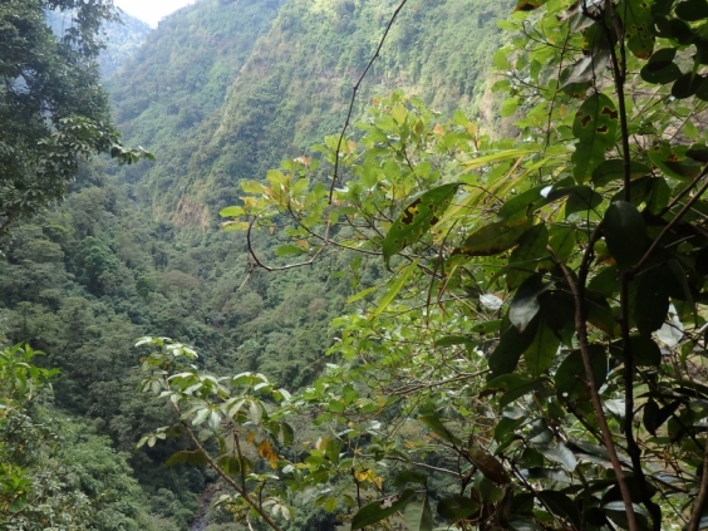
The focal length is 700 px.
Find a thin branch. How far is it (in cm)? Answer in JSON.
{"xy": [600, 409], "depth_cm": 109.6}
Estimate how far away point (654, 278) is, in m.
1.209
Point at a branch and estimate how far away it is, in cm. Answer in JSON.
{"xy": [355, 97], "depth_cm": 136.0}
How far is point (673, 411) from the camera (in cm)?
137.6
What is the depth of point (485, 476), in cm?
143.9
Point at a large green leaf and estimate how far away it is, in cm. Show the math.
Location: (593, 134)
Edge pixels: (581, 182), (603, 94)
Span in pixels = √((603 - 581)² + (182 - 94)²) = 91 px
Real span ≈ 18.1 cm
Depth = focal length × real span / span in pixels = 700 × 18.1 / 91 = 139.2 cm
